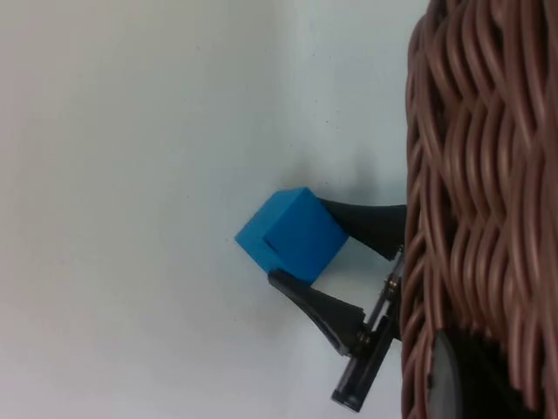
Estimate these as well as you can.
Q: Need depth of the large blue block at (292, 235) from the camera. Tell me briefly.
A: Close to 35.5 centimetres.
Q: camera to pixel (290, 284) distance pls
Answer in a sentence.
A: I'd say 35.2 centimetres.
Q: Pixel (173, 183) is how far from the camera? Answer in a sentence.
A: The depth is 36.8 centimetres.
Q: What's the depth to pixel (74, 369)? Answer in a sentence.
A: It's roughly 34.0 centimetres from the lens.
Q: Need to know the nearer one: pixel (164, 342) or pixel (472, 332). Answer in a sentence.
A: Pixel (472, 332) is in front.
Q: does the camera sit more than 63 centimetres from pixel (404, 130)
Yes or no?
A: No
